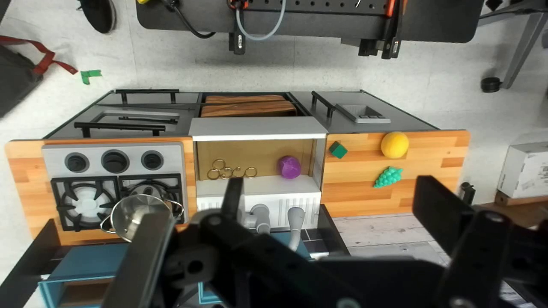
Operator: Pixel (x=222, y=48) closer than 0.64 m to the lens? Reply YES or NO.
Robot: NO.
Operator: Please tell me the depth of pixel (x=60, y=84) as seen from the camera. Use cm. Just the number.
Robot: 117.2
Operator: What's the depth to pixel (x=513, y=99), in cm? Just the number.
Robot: 149.7
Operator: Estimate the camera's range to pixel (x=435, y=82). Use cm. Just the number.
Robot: 140.3
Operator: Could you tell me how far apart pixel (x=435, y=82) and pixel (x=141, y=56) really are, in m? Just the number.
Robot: 1.237
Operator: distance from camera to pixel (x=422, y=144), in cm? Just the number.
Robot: 81.6
